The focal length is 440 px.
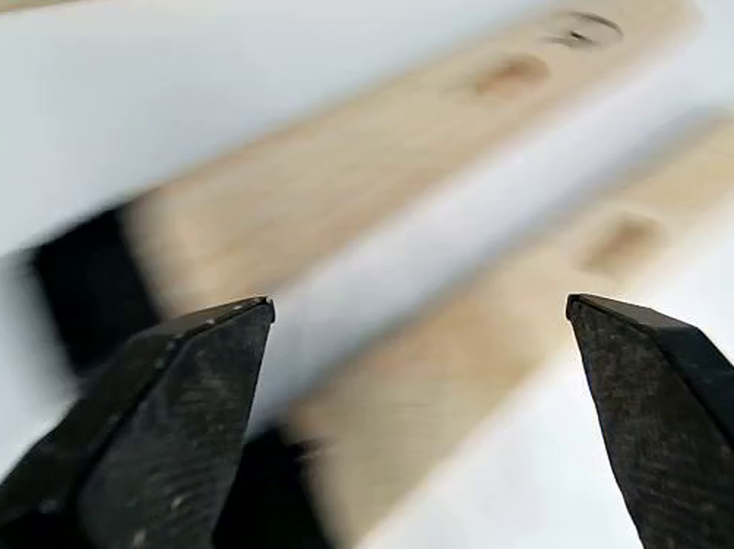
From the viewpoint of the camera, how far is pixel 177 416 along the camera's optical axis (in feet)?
0.213

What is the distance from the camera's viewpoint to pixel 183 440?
66mm

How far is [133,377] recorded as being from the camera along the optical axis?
0.210 feet

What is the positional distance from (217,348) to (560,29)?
7.57 inches

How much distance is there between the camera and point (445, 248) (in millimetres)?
141

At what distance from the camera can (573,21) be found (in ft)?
0.624

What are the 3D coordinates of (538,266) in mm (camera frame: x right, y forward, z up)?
(53, 133, 3)

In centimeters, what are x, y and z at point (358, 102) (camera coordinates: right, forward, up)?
(-0.2, 15.3, 5.7)

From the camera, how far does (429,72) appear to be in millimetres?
164

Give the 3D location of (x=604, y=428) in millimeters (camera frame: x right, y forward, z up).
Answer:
(46, 81, -30)

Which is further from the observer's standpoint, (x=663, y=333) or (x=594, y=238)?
(x=594, y=238)

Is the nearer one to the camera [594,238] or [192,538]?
[192,538]

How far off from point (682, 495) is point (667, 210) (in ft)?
0.419

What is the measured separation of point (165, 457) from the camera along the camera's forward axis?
63mm

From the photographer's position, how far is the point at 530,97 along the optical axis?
0.172 metres

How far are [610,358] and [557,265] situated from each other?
0.062 m

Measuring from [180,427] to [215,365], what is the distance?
1.2cm

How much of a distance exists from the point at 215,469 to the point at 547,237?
0.117 metres

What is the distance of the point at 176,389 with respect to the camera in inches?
2.54

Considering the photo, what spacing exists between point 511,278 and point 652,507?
7.5cm

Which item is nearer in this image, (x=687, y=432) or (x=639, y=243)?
(x=687, y=432)
